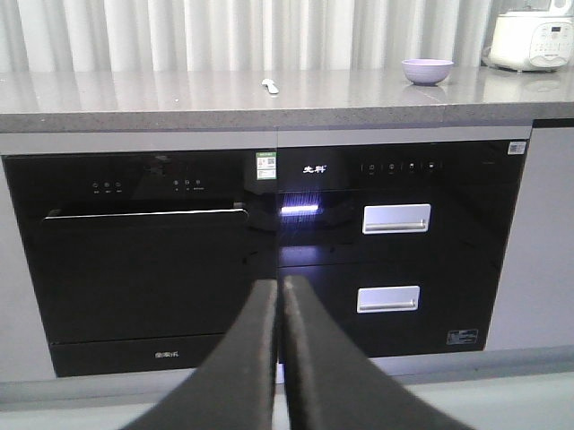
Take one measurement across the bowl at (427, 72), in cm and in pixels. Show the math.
Real size ≈ 11.1 cm
Opposite edges: (404, 72), (448, 72)
Size in pixels = 448 - 404 = 44 px
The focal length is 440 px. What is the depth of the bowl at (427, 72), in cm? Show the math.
Depth = focal length × real size / size in pixels = 440 × 11.1 / 44 = 111.0 cm
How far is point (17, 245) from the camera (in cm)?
101.9
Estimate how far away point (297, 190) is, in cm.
102.5
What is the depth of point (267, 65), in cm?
151.8
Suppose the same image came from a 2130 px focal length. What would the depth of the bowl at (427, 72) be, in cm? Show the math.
Depth = focal length × real size / size in pixels = 2130 × 11.1 / 44 = 537.3 cm
